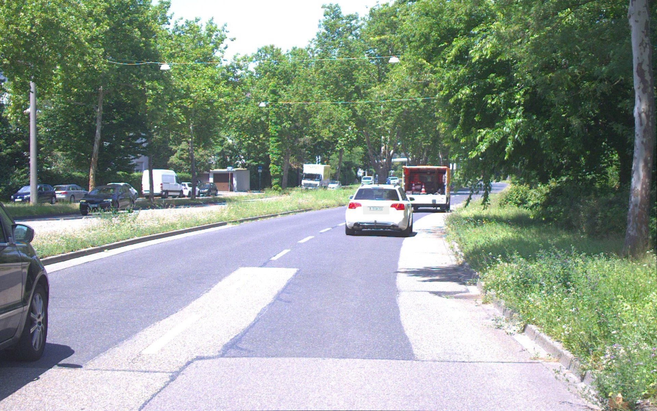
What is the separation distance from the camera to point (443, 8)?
30396 mm

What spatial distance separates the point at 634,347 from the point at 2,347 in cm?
450

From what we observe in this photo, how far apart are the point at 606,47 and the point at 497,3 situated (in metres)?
7.49

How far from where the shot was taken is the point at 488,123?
3127 cm

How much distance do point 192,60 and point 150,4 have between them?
32.3 feet

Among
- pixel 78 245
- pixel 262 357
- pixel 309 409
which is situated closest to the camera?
pixel 309 409

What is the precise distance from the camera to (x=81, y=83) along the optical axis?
6732cm

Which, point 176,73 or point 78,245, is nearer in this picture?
point 78,245

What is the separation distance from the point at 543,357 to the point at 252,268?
937 cm

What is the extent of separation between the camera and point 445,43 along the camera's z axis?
31.7m

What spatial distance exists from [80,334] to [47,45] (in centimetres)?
3832

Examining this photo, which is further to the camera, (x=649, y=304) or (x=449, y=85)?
(x=449, y=85)

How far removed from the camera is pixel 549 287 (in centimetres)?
1248

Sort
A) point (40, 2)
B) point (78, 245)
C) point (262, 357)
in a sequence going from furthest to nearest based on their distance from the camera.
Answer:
point (40, 2) → point (78, 245) → point (262, 357)

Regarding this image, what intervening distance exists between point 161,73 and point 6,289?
5970cm

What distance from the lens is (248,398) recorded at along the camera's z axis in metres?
7.78

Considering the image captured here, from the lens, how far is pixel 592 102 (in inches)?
1137

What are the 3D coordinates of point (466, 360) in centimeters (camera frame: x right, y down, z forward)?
(116, 131, 969)

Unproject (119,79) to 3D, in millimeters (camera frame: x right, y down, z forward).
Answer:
(-11694, -6865, 66472)

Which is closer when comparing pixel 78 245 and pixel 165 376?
pixel 165 376

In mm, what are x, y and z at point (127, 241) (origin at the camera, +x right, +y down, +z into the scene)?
(-4136, 834, 24353)

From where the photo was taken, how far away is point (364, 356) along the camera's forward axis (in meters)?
9.78

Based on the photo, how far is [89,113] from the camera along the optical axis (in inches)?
2751
